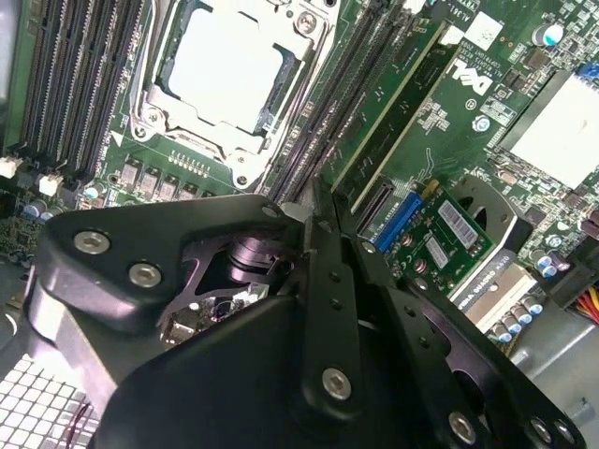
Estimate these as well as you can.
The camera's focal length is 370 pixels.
Seen from the camera, of the spot at pixel (191,252) and the spot at pixel (381,269) the further one is the spot at pixel (381,269).
From the spot at pixel (413,171) to the spot at pixel (392,355) it is 13.1 cm.
The distance between the lens and the spot at pixel (534,18) is 16.1 cm.
Measured from the camera, the spot at pixel (476,352) is 9.8 cm away.
From where the picture was taken, the spot at pixel (392,355) is about 8.3 cm away.
The distance between the lens and the spot at pixel (413,171) is 19.5 cm.
